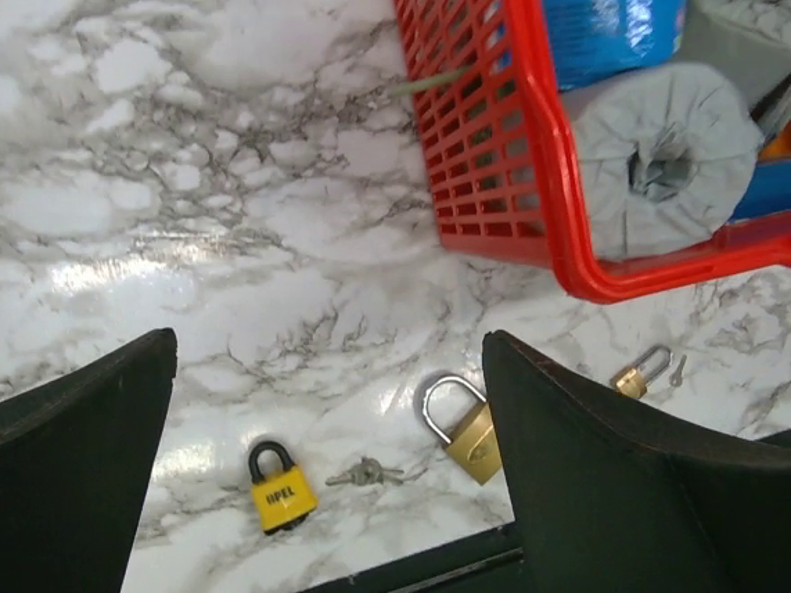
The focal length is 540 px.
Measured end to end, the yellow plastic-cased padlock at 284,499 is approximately 71 mm.
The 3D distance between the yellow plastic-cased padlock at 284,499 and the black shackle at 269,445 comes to 44 mm.
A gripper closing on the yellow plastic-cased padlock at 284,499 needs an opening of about 44 mm.
